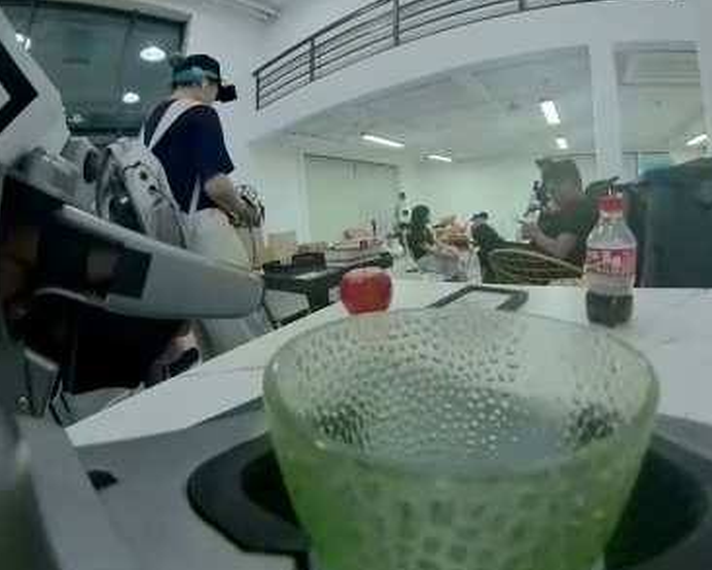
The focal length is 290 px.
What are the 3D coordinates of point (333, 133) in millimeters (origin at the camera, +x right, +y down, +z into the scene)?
(-551, -2876, 5437)

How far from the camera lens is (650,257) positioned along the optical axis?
2.640 ft

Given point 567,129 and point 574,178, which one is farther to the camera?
point 567,129

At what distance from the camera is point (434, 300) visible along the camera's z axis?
0.445 meters

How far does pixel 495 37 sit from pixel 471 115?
78.27 inches

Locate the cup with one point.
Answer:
(456,477)

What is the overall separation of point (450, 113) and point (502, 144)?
1.593 metres

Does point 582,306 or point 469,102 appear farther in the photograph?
point 469,102

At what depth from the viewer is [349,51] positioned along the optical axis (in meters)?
3.388

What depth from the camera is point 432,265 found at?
10.592 ft

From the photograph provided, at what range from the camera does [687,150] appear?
3.008m

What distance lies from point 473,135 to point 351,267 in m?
4.836

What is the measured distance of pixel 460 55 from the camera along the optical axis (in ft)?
7.602

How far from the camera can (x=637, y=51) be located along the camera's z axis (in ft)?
4.330

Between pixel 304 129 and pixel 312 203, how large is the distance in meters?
1.613

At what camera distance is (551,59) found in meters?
1.863

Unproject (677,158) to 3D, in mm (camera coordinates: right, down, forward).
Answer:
(6197, -2598, 3228)

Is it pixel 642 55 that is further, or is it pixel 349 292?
pixel 642 55
